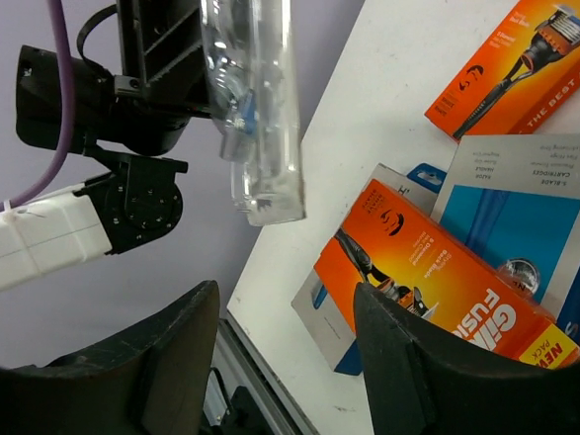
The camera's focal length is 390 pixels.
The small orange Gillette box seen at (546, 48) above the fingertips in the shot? Yes.
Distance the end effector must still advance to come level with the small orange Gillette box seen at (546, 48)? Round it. 23 cm.
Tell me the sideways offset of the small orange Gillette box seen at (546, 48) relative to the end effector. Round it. Right: 21 cm.
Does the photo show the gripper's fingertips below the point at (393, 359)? No.
